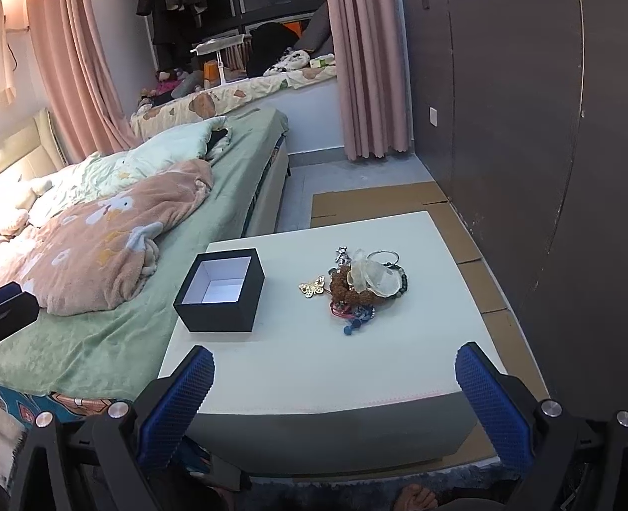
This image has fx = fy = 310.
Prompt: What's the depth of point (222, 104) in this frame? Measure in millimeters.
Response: Approximately 1770 mm

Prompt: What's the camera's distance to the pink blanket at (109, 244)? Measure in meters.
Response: Approximately 0.550 m

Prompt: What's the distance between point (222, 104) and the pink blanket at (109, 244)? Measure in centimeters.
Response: Approximately 156.3 cm

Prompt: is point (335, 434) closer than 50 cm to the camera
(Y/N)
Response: Y

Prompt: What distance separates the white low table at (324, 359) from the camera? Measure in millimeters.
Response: Approximately 358 mm

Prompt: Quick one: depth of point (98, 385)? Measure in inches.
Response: Approximately 14.4 in

